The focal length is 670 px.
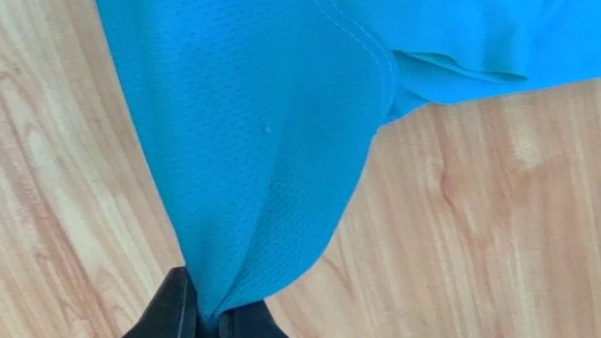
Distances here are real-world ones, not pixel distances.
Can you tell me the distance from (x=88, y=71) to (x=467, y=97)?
17.6cm

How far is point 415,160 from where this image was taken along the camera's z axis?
0.339m

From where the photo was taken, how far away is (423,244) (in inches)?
13.90

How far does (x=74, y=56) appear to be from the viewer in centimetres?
28.0

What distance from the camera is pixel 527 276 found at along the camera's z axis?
14.78 inches

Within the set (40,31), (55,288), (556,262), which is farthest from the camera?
(556,262)

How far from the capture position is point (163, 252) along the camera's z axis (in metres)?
0.315

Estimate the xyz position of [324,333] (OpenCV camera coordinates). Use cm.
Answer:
(1.2, 8.6, 35.1)

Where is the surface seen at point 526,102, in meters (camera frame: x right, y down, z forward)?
(0.109, -0.032, 0.346)

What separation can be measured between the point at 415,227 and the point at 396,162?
0.037 metres

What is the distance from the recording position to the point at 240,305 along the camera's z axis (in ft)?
0.378

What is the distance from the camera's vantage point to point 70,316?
1.020 ft

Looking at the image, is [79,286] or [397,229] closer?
[79,286]

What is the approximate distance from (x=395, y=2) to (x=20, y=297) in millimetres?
219

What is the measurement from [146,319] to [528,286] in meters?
0.312

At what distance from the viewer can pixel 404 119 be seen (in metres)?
0.331

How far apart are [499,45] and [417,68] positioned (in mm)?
39

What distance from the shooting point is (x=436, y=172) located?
0.344m

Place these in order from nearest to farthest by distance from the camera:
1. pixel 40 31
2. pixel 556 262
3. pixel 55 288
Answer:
pixel 40 31 < pixel 55 288 < pixel 556 262

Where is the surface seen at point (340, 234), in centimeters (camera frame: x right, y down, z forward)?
(1.9, 3.3, 33.8)

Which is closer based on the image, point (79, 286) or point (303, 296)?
point (79, 286)

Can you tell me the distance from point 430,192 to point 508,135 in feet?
0.154
